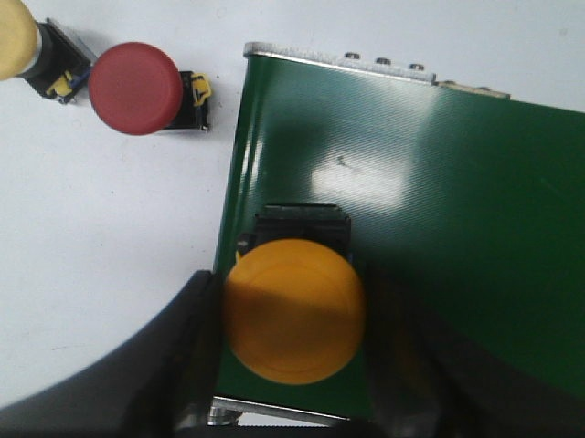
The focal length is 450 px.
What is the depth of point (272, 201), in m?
0.192
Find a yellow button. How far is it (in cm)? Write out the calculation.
Pixel: (295, 301)
Opposite edges: (294, 239), (294, 383)
Size in the image = 383 - 239 = 144 px
Physical size ≈ 3.7 cm
Distance from the camera = focal length * physical size / size in the image = 450 * 3.7 / 144 = 11.6 cm
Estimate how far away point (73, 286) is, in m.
0.266
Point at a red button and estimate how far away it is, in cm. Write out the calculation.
Pixel: (134, 81)
Opposite edges: (89, 88), (182, 88)
Size in the image = 182 - 89 = 93 px
Physical size ≈ 3.7 cm
Distance from the camera = focal length * physical size / size in the image = 450 * 3.7 / 93 = 17.9 cm
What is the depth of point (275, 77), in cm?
18.7
